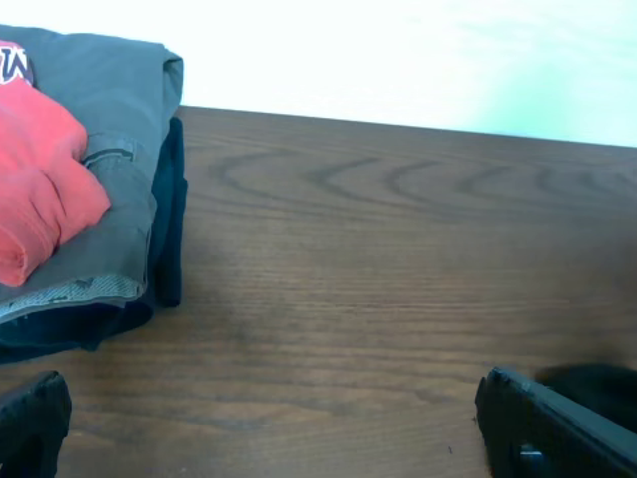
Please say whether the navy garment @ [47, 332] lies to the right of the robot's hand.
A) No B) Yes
A)

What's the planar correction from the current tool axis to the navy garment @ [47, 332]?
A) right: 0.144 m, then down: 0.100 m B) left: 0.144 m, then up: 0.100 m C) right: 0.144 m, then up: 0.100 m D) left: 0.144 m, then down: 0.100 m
D)

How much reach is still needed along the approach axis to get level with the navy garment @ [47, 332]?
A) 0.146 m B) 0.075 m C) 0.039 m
A)

